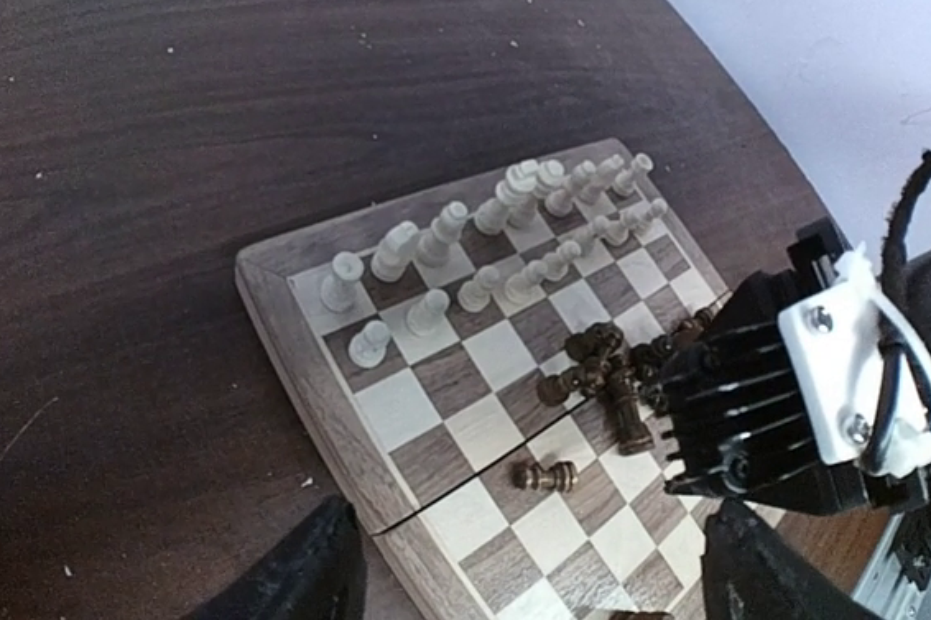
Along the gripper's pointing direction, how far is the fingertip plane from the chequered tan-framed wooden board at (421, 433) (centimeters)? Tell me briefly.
About 11.5cm.
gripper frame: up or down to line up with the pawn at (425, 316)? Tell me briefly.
Move down.
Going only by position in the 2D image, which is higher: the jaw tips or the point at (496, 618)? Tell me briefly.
In the 2D image, the jaw tips appear higher than the point at (496, 618).
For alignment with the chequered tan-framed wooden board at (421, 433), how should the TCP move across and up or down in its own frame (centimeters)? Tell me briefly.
Go 5.0cm to the left and 8.7cm down.
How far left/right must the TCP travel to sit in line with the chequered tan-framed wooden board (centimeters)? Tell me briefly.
Maybe 5.0cm to the left.
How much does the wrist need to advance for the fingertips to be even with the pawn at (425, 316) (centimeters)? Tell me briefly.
15.2cm from the fingertips.
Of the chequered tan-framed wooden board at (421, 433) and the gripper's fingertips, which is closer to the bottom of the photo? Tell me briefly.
The gripper's fingertips are closer to the bottom edge than the chequered tan-framed wooden board at (421, 433).
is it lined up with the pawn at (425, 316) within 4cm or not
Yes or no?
No
